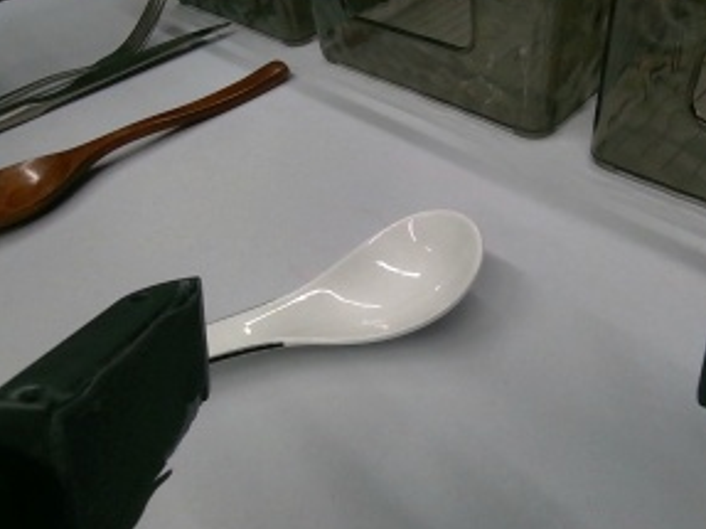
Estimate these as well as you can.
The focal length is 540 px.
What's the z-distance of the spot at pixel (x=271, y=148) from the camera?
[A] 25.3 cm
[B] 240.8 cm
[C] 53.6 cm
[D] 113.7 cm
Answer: A
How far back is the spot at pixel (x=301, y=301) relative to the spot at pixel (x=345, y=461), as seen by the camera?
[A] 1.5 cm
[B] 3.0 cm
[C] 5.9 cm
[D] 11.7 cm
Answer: B
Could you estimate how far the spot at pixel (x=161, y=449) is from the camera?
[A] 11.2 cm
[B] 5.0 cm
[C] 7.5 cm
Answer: C
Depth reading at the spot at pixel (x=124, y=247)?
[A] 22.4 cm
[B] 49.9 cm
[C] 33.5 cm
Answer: A
